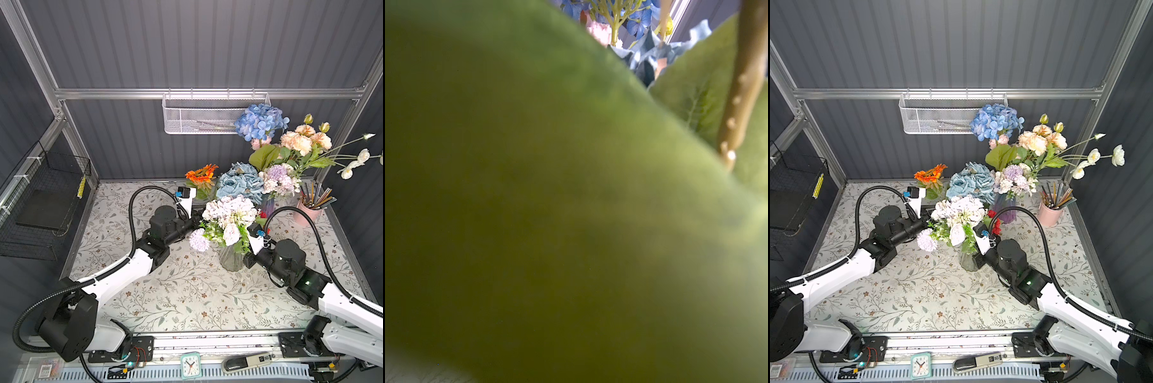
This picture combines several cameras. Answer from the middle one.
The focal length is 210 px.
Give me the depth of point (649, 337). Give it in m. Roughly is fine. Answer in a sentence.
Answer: The depth of point (649, 337) is 0.05 m.
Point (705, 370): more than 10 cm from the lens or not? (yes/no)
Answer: No
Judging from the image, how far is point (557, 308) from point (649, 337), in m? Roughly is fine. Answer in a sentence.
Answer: Going straight from point (557, 308) to point (649, 337) covers 0.02 m.
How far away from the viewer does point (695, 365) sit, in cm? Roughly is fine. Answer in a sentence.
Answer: The depth of point (695, 365) is 4 cm.
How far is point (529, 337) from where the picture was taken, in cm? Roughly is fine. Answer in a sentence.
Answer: Relative to the camera, point (529, 337) sits at a depth of 5 cm.
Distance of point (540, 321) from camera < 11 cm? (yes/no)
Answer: Yes
